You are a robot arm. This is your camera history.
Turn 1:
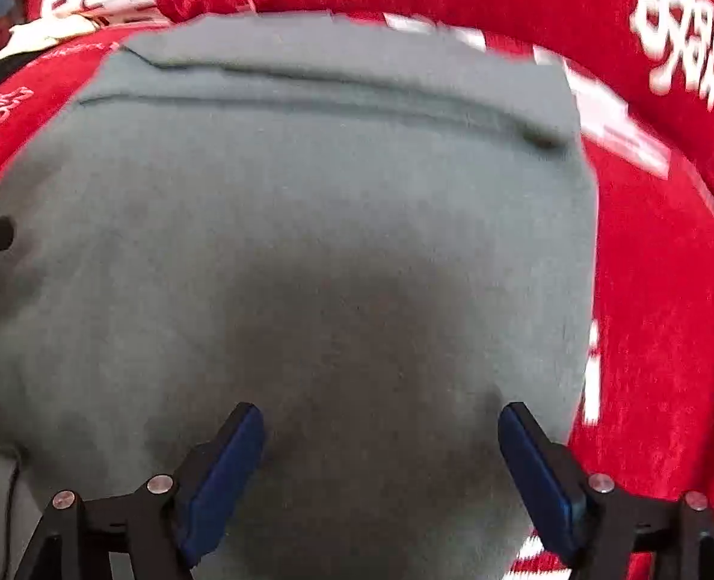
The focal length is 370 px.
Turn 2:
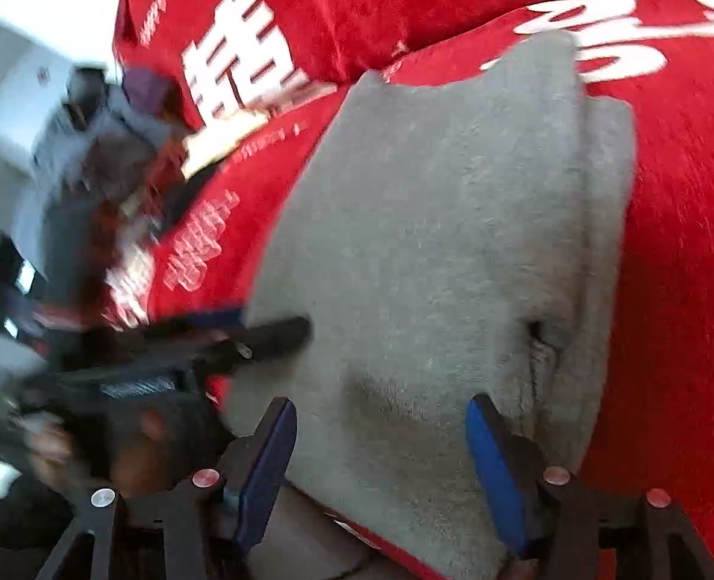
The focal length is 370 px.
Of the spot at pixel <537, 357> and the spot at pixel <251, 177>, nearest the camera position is the spot at pixel <537, 357>.
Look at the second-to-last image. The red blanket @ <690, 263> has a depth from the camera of 6.6 inches.
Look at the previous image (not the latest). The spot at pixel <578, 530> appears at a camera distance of 2.2 inches.
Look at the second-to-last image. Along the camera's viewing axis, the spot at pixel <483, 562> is 3.8 inches out.
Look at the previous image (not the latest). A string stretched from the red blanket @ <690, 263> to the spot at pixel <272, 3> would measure 21.6 inches.
